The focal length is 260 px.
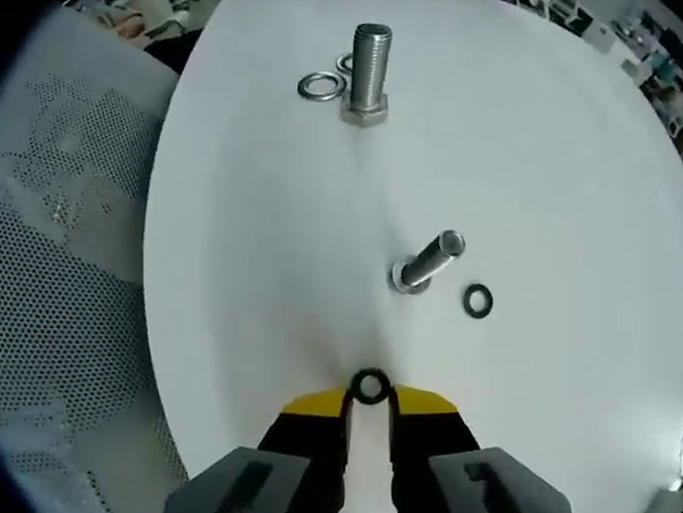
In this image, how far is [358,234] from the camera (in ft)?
0.465

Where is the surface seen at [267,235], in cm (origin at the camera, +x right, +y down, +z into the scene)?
(-4.1, -1.2, 14.2)

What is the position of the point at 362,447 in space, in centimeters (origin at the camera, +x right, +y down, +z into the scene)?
(1.0, 10.1, 11.4)

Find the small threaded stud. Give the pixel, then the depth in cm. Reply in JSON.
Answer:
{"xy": [428, 262], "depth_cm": 8.8}

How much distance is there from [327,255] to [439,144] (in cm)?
10.6

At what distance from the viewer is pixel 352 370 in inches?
4.89

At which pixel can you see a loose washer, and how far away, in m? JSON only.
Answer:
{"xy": [478, 300], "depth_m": 0.133}

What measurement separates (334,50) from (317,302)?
21.6 centimetres

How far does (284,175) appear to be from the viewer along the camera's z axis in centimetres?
15.1

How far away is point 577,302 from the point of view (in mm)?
132

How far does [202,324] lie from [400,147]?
160mm

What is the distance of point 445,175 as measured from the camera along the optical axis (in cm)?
15.1

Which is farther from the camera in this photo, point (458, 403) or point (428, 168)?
point (428, 168)

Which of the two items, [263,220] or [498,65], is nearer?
[263,220]

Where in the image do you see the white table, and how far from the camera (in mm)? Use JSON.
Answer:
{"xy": [563, 159], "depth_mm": 161}

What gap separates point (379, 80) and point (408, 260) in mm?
105

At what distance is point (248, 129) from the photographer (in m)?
0.162

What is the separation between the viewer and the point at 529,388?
0.119 metres

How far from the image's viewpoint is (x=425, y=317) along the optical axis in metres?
0.131

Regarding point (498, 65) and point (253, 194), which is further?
point (498, 65)
